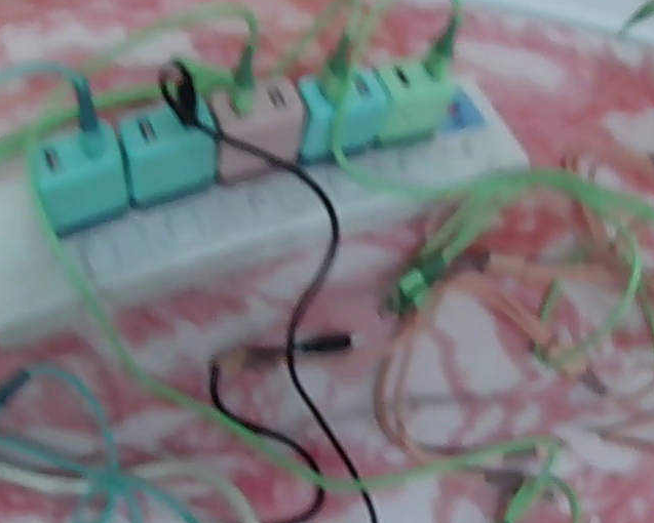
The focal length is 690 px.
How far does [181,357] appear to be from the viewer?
31.8 centimetres

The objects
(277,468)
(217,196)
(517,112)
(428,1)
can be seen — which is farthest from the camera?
(428,1)

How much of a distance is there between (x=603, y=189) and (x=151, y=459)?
0.321 m

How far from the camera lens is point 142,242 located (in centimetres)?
31.1

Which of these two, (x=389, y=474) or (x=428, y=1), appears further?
(x=428, y=1)

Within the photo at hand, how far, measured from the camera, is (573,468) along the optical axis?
0.324m

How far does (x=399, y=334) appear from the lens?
34.4 centimetres

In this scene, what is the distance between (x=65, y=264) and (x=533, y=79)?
34.4 centimetres

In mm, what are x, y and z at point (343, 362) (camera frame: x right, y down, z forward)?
(8, 48, 331)

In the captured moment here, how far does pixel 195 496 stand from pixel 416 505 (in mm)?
100

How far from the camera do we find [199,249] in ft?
1.038

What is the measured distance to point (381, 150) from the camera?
0.364 meters

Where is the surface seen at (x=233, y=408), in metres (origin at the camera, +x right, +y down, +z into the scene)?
(-0.043, 0.066, 0.309)

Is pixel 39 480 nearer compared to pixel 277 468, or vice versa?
pixel 39 480

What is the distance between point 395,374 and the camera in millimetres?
333

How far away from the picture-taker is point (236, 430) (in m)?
0.303

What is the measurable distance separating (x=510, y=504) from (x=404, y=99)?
0.651 ft

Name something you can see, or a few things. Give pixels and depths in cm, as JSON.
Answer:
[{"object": "strip", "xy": [246, 242], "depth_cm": 32.5}]
